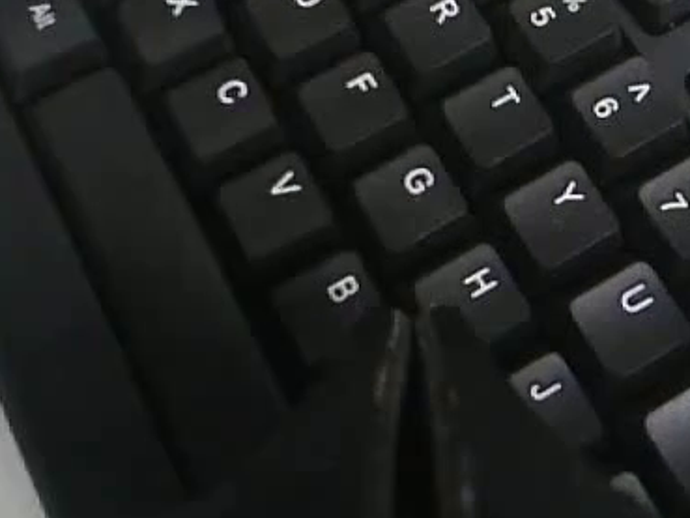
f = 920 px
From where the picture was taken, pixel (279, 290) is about 5.6 inches away.
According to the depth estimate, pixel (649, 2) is 5.8 inches from the camera.
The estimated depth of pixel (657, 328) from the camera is 5.4 inches.
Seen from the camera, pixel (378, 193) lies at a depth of 5.7 inches.
